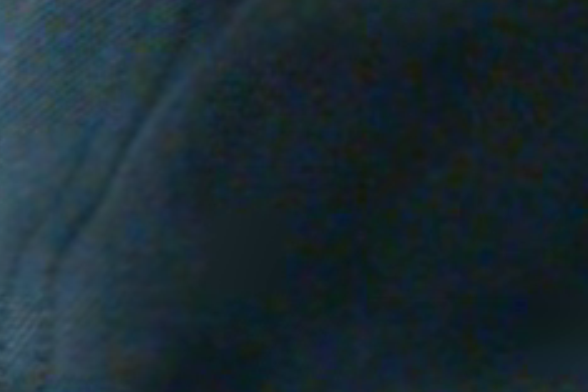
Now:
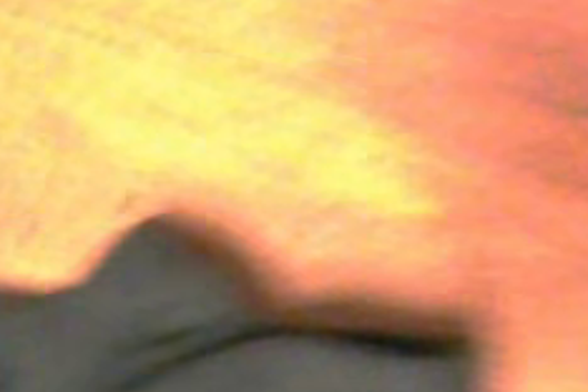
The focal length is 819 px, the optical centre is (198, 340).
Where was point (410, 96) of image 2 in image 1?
out of view
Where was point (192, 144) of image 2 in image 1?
out of view
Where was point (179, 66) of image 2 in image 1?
out of view
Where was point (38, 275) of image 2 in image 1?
out of view
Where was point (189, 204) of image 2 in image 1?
out of view
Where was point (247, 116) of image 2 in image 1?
out of view
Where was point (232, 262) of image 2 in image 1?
out of view
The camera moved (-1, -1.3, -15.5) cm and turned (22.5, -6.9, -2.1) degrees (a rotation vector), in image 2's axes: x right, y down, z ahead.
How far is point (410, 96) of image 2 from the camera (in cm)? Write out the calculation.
Same point in image 1: out of view, so can't triangulate
Estimated depth ≈ 29.2 cm
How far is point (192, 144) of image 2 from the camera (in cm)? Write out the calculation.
Same point in image 1: out of view, so can't triangulate
Estimated depth ≈ 30.6 cm
